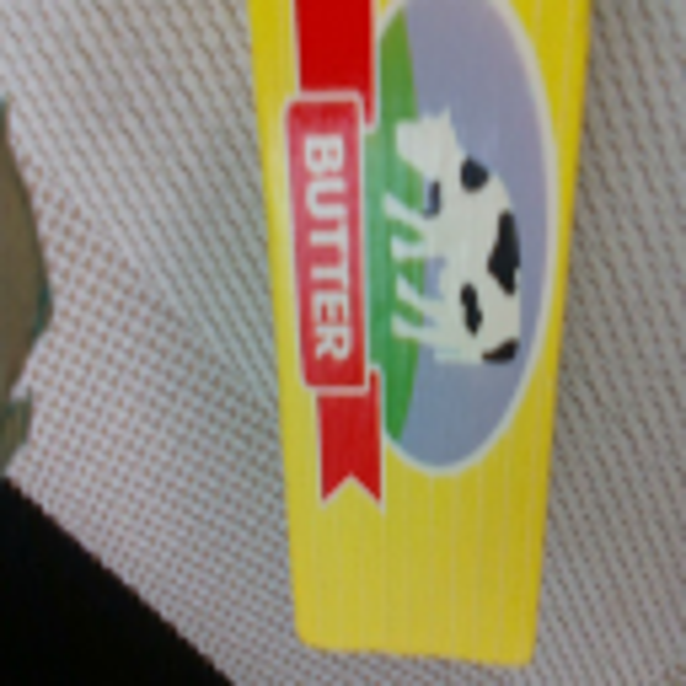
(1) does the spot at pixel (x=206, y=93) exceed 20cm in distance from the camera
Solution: no
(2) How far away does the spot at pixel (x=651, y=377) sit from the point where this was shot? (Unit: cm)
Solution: about 9.2cm
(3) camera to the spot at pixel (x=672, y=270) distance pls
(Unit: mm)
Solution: about 88mm
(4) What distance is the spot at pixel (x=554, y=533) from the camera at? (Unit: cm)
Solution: about 9.9cm
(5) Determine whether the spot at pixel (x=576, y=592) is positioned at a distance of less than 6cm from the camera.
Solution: no
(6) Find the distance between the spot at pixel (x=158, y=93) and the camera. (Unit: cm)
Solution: about 7.9cm
